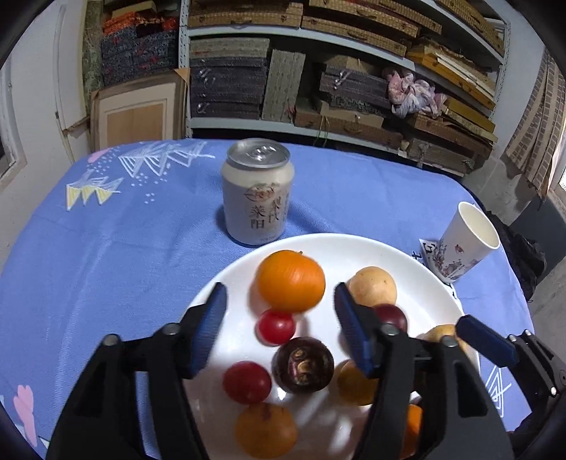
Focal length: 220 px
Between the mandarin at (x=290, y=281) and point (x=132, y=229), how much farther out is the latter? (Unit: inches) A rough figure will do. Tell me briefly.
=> The extra depth of point (x=132, y=229) over the mandarin at (x=290, y=281) is 3 inches.
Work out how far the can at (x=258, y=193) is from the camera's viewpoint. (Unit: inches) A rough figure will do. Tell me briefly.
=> Looking through the camera, the can at (x=258, y=193) is about 7 inches away.
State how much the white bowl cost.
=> Can't tell from the photo.
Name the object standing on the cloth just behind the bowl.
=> It is a silver metal can.
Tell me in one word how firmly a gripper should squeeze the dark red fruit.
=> Gently
